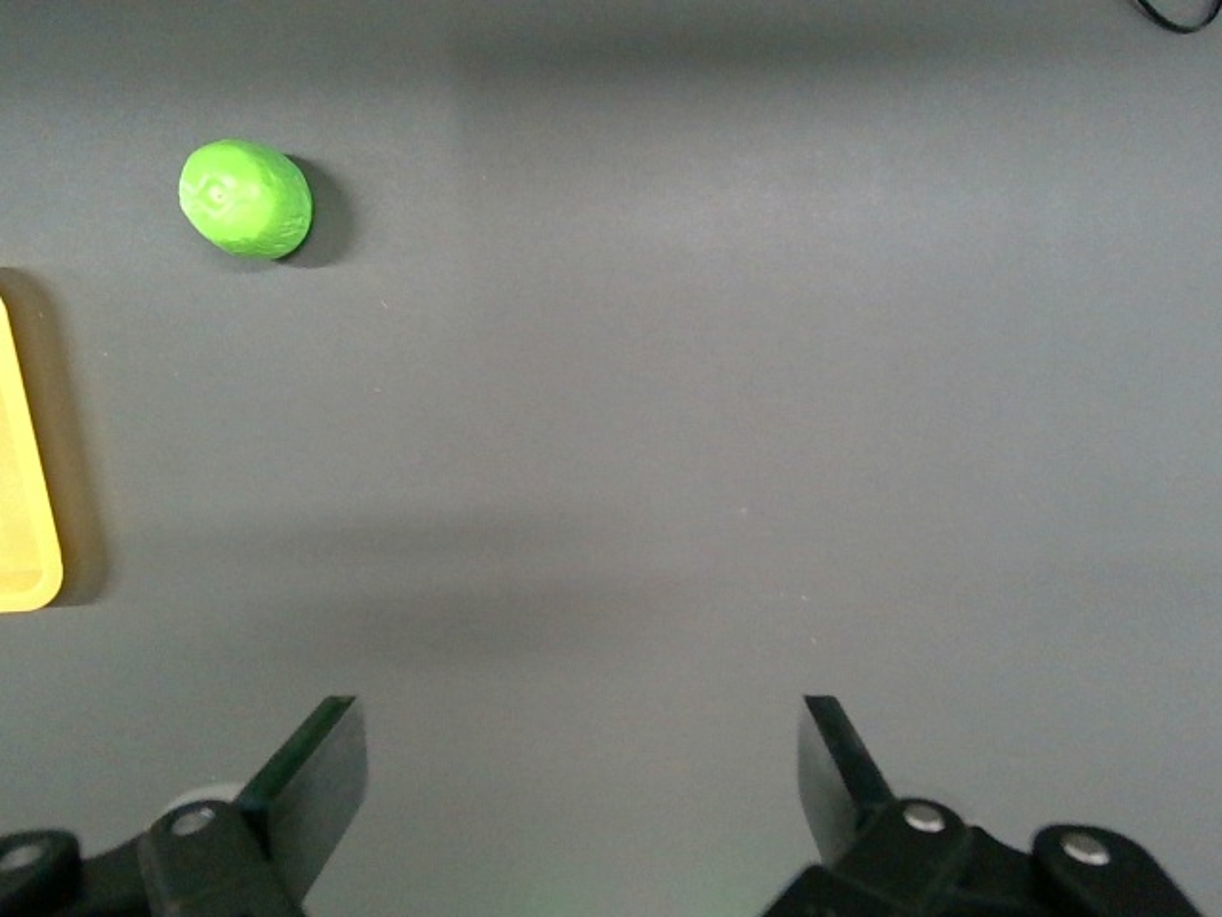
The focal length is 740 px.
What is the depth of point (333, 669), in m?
0.603
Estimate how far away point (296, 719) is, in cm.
61.4
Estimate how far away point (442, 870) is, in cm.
64.4
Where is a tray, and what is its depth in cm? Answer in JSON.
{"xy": [23, 518], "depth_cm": 57.3}
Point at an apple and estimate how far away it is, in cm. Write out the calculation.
Pixel: (245, 201)
Opposite edges: (233, 252), (259, 146)
Apparent span = sqrt((259 - 233)**2 + (252 - 146)**2) = 109 px
True span ~ 7.1 cm
Distance from the camera = focal length * true span / apparent span = 740 * 7.1 / 109 = 48.2 cm
